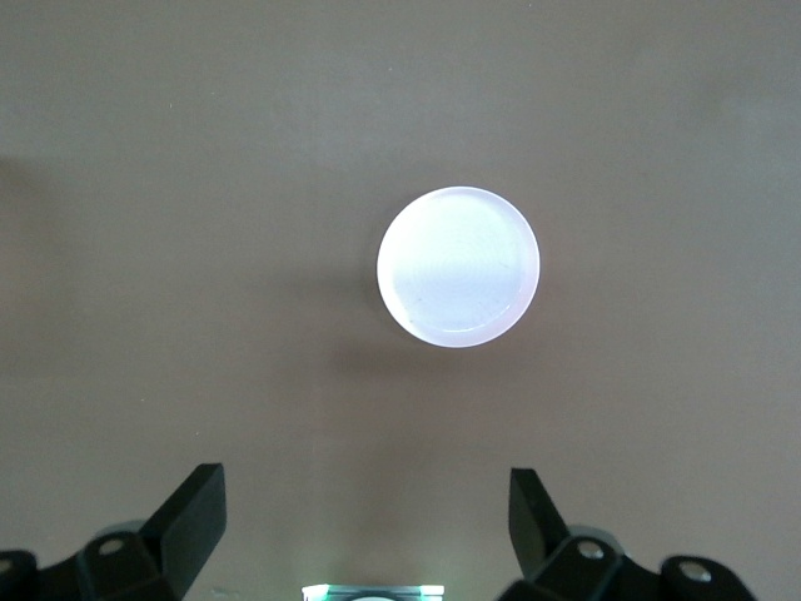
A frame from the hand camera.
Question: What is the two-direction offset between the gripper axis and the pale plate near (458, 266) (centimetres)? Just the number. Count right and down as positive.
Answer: [7.8, -5.5]

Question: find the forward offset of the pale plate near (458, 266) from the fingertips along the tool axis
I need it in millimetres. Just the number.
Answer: 407

